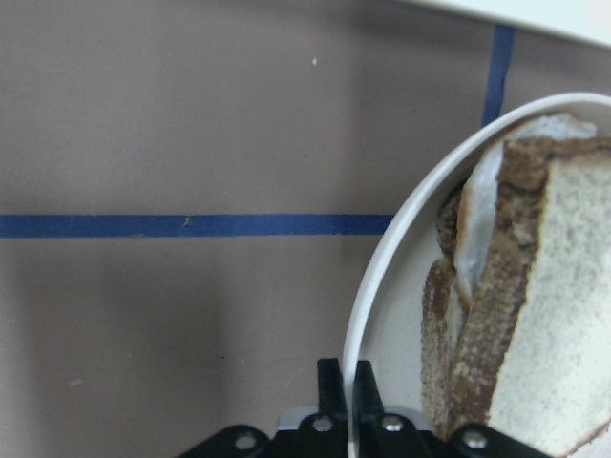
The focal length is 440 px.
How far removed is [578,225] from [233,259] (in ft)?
0.449

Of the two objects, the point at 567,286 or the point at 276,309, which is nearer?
the point at 567,286

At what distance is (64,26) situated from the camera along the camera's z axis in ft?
0.557

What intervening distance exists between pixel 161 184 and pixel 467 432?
0.488 ft

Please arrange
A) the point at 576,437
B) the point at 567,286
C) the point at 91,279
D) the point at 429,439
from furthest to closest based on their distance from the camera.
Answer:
the point at 91,279
the point at 576,437
the point at 567,286
the point at 429,439

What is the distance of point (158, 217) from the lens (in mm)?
194

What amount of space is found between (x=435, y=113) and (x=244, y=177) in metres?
0.093

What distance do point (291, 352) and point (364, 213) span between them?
0.257 feet

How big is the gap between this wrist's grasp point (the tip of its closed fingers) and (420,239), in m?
0.064

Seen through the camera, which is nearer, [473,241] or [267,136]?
[473,241]

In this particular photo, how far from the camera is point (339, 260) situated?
214 millimetres

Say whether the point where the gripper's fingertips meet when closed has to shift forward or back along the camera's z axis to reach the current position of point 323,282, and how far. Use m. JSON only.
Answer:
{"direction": "forward", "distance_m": 0.055}

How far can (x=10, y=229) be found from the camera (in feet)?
0.605

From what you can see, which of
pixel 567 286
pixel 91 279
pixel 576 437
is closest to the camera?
pixel 567 286

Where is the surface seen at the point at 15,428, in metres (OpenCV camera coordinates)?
(-0.137, 0.093, 0.206)

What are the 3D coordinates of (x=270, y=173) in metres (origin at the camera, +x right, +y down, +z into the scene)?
(-0.017, -0.026, 0.198)

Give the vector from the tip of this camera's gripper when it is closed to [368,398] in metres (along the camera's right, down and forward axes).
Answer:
(0.005, -0.008, -0.031)

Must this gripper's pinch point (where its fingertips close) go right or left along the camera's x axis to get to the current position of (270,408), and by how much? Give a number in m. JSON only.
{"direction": "left", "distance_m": 0.032}

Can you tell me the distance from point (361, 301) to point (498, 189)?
0.216ft

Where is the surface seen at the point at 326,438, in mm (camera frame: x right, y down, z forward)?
(4, 51, 108)

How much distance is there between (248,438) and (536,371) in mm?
104

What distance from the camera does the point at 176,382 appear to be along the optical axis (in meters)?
0.215

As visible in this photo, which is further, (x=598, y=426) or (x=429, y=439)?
(x=598, y=426)

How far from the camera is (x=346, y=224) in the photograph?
0.689ft

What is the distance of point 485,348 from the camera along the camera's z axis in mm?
148

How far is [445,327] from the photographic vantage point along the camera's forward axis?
157mm

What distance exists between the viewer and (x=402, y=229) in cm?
16.0
